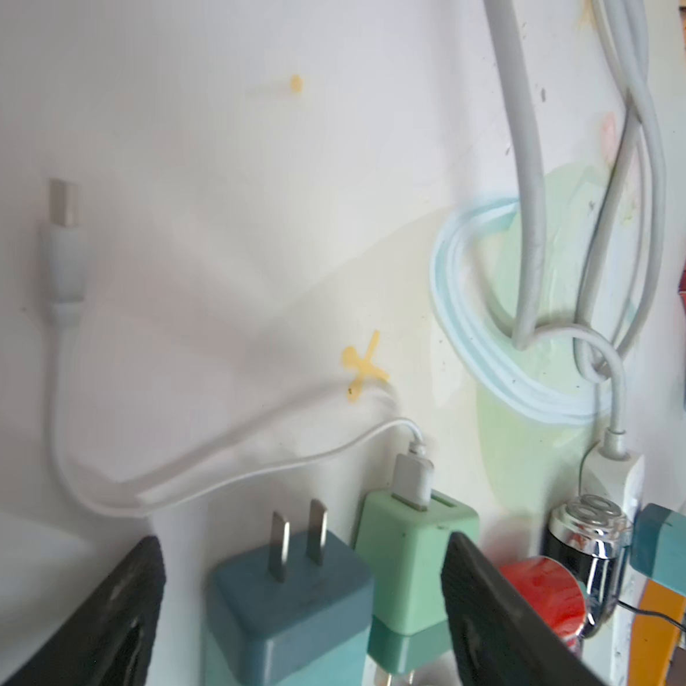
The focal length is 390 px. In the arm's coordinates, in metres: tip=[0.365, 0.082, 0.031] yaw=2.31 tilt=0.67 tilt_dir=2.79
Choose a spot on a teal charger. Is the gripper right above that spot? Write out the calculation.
Teal charger: pixel (290, 594)
Spot straight below the gripper: (277, 527)
Error right in the image ~ -0.002 m
Error up in the image ~ -0.010 m
Image right, in the arm's axes = (cos(yaw), sin(yaw)) = (cos(2.31), sin(2.31)) = (-0.674, 0.739)
Image up, in the arm's axes = (-sin(yaw), cos(yaw)) = (-0.739, -0.674)
Move = error right * image right + error up * image up = -0.002 * (-0.674, 0.739) + (-0.010) * (-0.739, -0.674) = (0.009, 0.005) m
New position = tip + move = (0.365, 0.082) + (0.009, 0.005) = (0.374, 0.087) m
Distance to move = sqrt(0.009**2 + 0.005**2) = 0.010 m
Lined up (within 0.02 m)? 0.010 < 0.02, so yes
